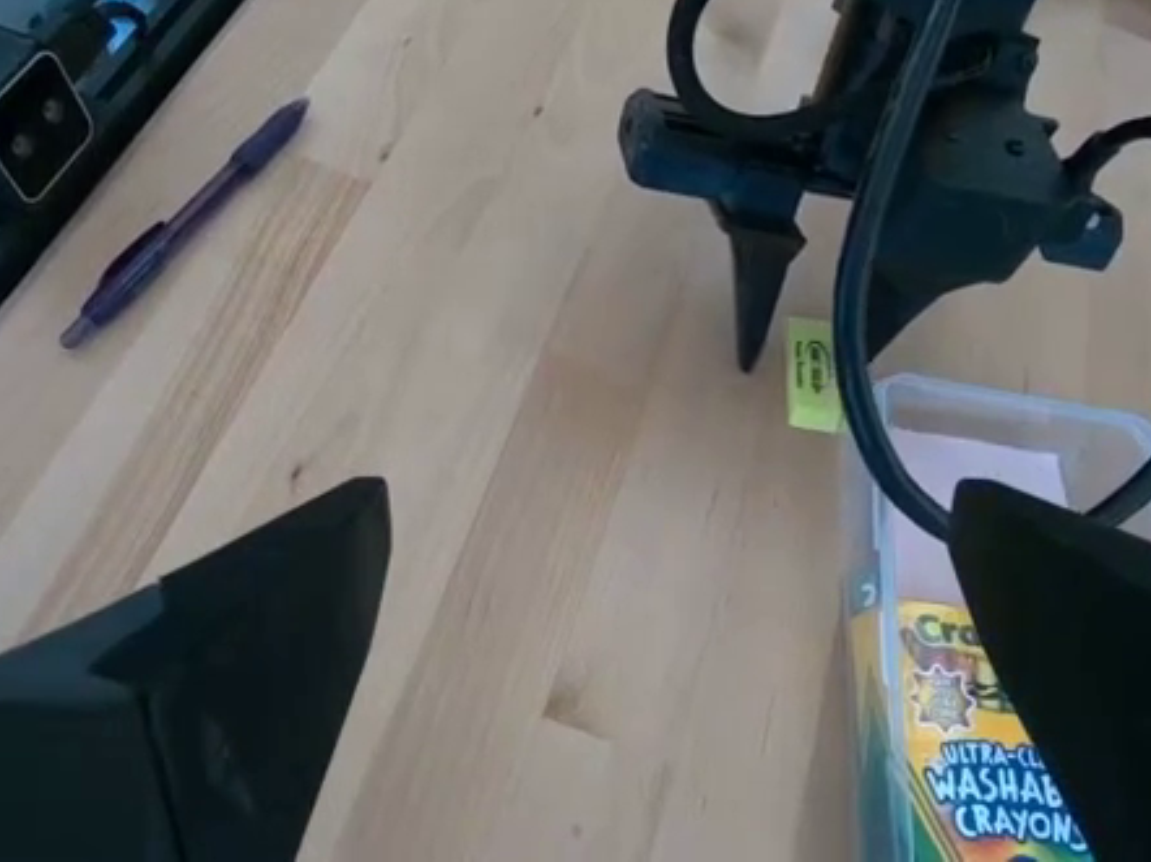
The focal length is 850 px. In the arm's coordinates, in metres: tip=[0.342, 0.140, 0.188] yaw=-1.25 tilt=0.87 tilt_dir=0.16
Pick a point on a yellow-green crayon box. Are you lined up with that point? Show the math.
Yellow-green crayon box: pixel (970, 735)
Where the gripper would land if lowered straight down: (489, 724)
Error right in the image ≈ 0.151 m
Error up in the image ≈ -0.004 m
Image right, in the arm's axes = (cos(yaw), sin(yaw)) = (cos(-1.25), sin(-1.25)) = (0.315, -0.949)
Image up, in the arm's axes = (-sin(yaw), cos(yaw)) = (0.949, 0.315)
Move = error right × image right + error up × image up = 0.151 × (0.315, -0.949) + (-0.004) × (0.949, 0.315) = (0.044, -0.145) m
New position = tip + move = (0.342, 0.140) + (0.044, -0.145) = (0.386, -0.005) m
Length of the move = √(0.044² + (-0.145)²) = 0.152 m
Lined up (within 0.02 m)? 0.152 ≥ 0.02, so no
